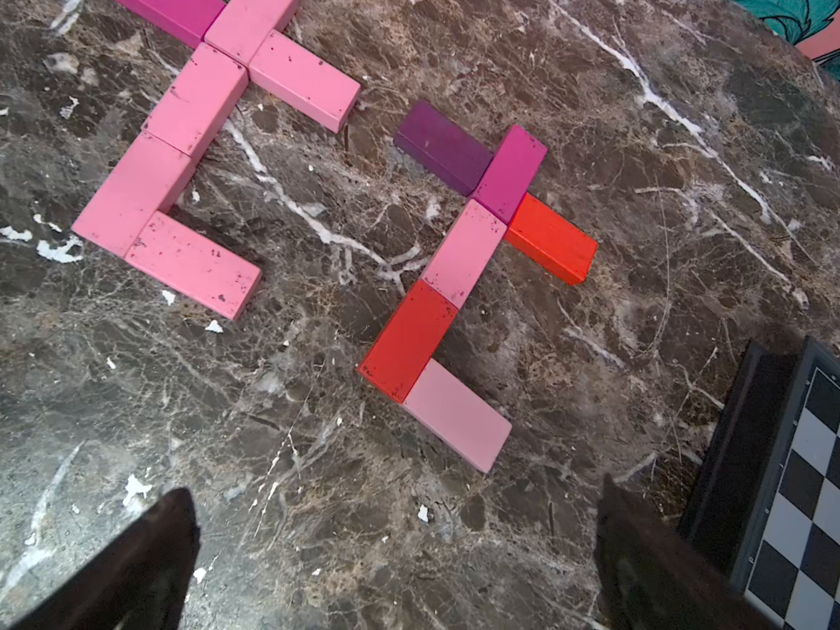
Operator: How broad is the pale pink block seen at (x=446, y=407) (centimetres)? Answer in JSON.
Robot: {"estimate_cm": 3.0}
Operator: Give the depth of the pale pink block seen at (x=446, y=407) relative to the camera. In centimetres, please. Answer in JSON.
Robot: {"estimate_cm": 23.6}
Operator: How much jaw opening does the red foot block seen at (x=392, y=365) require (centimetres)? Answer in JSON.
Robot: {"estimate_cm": 3.0}
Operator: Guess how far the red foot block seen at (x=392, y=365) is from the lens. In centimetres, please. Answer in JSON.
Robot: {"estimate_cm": 23.3}
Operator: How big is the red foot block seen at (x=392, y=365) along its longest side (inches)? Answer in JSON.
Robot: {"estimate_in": 2.4}
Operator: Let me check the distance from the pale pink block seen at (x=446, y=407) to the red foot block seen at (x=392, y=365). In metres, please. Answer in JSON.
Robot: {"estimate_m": 0.037}
